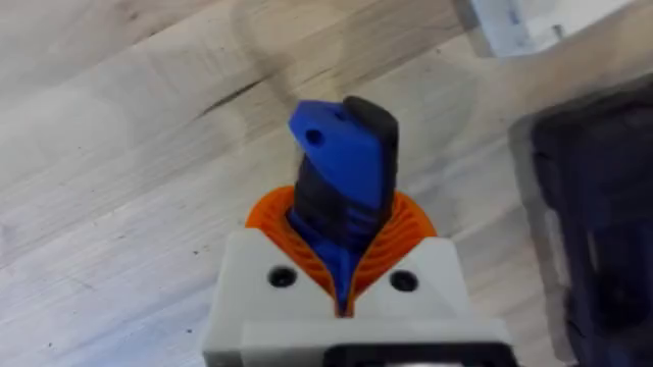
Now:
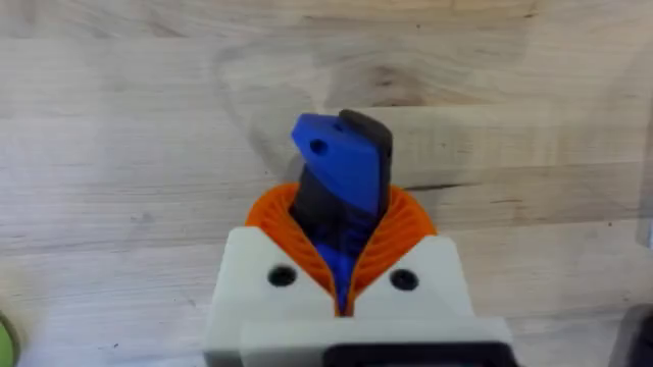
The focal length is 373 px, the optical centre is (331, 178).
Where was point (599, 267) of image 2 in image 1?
[453, 98]
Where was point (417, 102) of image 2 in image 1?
[173, 21]
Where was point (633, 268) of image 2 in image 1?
[491, 84]
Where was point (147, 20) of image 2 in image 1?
out of view
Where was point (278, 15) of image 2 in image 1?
out of view
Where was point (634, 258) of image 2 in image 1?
[487, 73]
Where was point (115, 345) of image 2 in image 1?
[49, 344]
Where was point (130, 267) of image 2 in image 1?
[20, 277]
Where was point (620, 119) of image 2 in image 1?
out of view
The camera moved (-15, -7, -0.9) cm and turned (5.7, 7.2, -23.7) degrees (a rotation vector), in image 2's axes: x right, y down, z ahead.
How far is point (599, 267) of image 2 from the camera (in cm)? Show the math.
Same point in image 1: (453, 98)
Lens distortion: small
Corrected for the turn = (453, 98) rotated by (-5.7, -7.2, 23.7) degrees = (416, 181)
Disparity in x = 416 - 599 = -183 px
Pixels from centre = 416 - 331 = 85 px
Depth = (focal length × move right - pixels from centre × move ahead) / disparity = (373 × (-15) - 85 × (-0.9)) / (-183) = (-5595 - (-76.5)) / (-183) = -5518.5 / (-183) = 30.2 cm
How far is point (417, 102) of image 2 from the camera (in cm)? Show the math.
Same point in image 1: (173, 21)
Lens distortion: small
Corrected for the turn = (173, 21) rotated by (-5.7, -7.2, 23.7) degrees = (196, -4)
Disparity in x = 196 - 417 = -221 px
Pixels from centre = 196 - 331 = -135 px
Depth = (focal length × move right - pixels from centre × move ahead) / disparity = (373 × (-15) - (-135) × (-0.9)) / (-221) = (-5595 - 121.5) / (-221) = -5716.5 / (-221) = 25.9 cm
